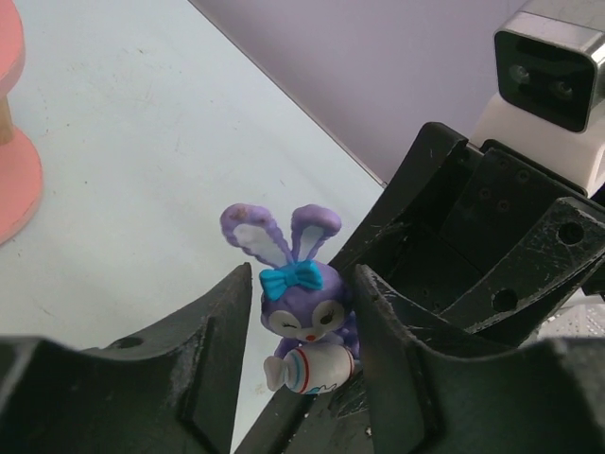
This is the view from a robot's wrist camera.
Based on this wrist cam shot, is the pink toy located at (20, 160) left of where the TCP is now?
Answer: yes
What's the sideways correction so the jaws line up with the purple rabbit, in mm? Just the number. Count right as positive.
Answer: +2
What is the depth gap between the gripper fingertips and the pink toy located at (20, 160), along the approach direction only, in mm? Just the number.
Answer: 205
